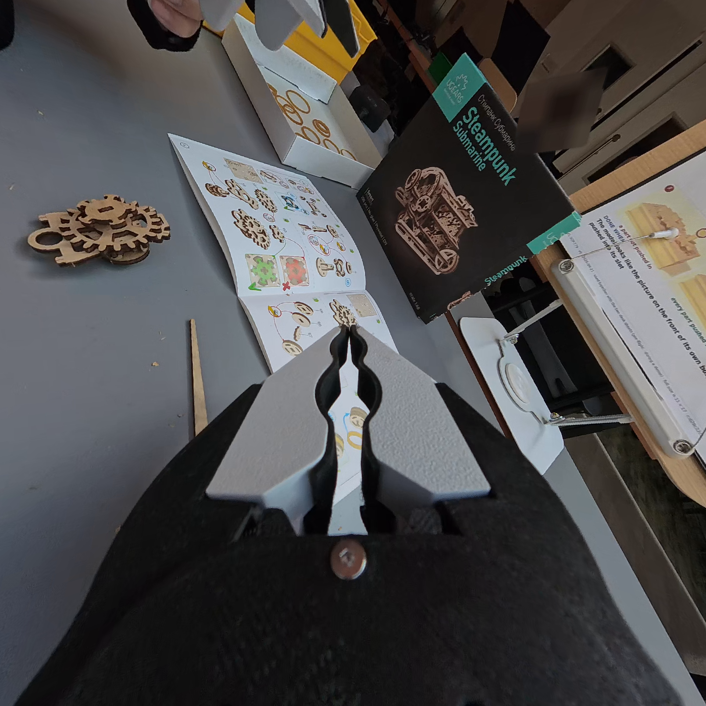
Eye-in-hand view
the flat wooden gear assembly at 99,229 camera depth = 15.1 centimetres
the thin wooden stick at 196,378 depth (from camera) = 16.6 centimetres
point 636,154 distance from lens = 330.1 centimetres
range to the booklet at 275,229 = 24.4 centimetres
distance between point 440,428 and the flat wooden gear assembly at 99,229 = 18.9 centimetres
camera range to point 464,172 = 29.2 centimetres
